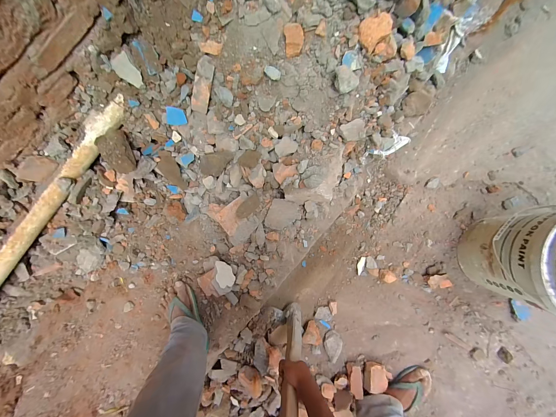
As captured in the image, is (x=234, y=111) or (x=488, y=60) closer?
(x=234, y=111)

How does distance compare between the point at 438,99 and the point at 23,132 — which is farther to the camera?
the point at 438,99

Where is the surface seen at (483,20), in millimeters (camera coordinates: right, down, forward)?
(681, -621, 783)

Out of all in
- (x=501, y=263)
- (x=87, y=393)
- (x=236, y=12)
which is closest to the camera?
(x=236, y=12)

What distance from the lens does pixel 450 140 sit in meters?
0.91

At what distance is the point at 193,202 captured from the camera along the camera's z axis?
82.7 cm

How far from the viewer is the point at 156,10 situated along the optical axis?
582 mm

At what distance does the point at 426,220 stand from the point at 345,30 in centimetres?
70.5

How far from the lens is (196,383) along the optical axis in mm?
603

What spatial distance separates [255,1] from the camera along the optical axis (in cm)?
58.3

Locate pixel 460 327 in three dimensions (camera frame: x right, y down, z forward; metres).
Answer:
(0.698, 0.455, 0.902)

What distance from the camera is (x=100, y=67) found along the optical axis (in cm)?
61.3

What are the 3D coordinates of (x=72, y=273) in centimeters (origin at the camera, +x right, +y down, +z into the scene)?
(-73.8, 23.3, 84.9)

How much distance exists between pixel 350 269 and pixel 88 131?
0.99 m

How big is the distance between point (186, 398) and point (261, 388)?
0.34 m

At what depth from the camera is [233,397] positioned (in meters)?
0.86

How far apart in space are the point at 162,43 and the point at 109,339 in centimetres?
97.5

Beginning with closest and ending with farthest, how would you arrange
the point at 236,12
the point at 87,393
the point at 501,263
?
the point at 236,12 < the point at 501,263 < the point at 87,393

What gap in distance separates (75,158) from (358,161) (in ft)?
2.82

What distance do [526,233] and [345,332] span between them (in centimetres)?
65.2

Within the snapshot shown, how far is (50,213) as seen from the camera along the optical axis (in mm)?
726

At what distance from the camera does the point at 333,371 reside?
906mm
